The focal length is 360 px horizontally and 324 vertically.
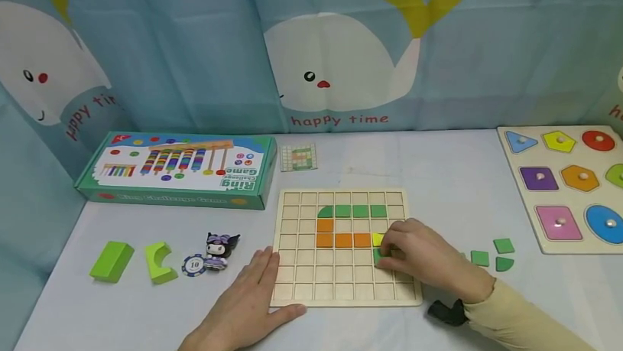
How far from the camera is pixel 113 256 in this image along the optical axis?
0.56 m

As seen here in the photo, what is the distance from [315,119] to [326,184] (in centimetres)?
14.5

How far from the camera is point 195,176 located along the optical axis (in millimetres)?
629

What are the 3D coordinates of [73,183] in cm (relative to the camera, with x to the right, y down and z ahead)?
(-39.7, 1.5, 63.5)

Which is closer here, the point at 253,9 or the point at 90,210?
the point at 253,9

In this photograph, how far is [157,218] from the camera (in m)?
0.63

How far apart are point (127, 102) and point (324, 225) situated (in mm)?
467

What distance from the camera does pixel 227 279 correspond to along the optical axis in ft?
1.83

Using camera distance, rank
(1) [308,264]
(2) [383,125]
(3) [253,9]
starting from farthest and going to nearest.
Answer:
(2) [383,125] > (1) [308,264] > (3) [253,9]

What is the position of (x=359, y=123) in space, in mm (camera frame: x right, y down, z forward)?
(94, -113, 706)

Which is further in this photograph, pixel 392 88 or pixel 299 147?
pixel 299 147

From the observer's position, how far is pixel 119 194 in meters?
0.64

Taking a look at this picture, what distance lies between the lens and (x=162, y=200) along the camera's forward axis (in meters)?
0.63

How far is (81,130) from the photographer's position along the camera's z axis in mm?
771

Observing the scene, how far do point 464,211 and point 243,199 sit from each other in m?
0.37

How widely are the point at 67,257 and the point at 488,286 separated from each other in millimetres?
626

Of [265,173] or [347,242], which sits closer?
[347,242]

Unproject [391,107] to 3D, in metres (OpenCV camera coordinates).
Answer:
(0.148, -0.140, 0.664)

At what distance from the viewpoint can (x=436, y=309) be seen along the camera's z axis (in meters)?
0.47

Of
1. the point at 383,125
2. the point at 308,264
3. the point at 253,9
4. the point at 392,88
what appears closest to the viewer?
the point at 253,9

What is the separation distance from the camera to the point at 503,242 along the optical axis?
0.55 m

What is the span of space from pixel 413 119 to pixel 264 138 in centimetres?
28.7

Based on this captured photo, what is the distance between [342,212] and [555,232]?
34.4cm
